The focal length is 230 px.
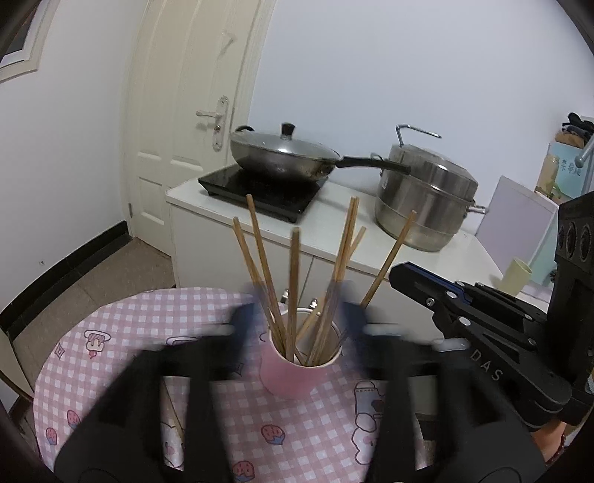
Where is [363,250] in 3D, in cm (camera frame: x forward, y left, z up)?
(48.3, -14.1, -4.5)

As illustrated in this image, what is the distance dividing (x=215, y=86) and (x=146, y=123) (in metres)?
0.536

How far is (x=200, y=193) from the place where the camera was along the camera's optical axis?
0.554 meters

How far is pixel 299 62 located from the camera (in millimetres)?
705

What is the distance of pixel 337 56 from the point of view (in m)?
0.659

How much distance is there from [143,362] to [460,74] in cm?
103.2

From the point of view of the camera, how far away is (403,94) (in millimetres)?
659

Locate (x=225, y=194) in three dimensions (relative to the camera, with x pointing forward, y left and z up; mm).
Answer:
(516, 170, 81)

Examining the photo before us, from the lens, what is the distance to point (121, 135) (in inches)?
42.27

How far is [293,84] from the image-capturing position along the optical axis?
0.751 m

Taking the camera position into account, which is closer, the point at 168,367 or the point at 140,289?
the point at 168,367

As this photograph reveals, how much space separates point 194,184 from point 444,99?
895 mm

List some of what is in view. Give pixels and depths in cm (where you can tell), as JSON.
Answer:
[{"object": "white counter", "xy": [334, 219], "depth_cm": 59.0}, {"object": "stacked stainless steamer pot", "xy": [426, 201], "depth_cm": 47.9}, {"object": "slim wooden chopsticks", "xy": [294, 289]}, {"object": "glossy black induction hob", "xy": [260, 185], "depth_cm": 56.9}, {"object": "lidded steel wok", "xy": [283, 156], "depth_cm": 50.3}, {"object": "pink round paper cup", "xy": [292, 376], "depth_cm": 20.1}]

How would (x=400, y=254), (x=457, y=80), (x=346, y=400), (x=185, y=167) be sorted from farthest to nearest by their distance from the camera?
(x=185, y=167) > (x=457, y=80) > (x=400, y=254) > (x=346, y=400)

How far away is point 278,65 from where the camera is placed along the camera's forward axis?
0.730 m

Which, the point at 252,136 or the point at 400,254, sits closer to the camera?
the point at 400,254

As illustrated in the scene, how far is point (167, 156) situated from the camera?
1.053 meters

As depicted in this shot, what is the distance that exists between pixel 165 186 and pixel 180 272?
30.29 inches
